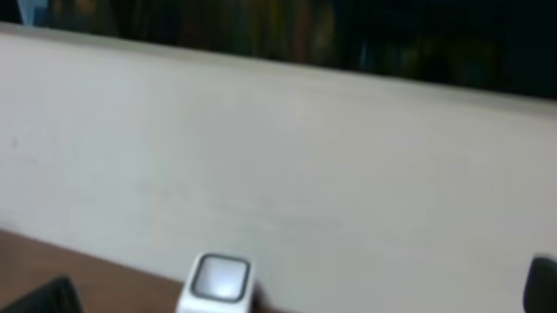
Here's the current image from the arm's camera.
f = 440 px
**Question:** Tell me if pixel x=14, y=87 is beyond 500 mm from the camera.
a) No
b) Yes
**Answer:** b) Yes

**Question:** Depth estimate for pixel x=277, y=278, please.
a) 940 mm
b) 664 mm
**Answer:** b) 664 mm

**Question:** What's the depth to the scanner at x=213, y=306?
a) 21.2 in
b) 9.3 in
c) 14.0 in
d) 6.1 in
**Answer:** a) 21.2 in

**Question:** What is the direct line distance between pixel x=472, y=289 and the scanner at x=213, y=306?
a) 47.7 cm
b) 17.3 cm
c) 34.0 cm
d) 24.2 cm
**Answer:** c) 34.0 cm

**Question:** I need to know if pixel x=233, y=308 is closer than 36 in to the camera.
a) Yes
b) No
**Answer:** a) Yes

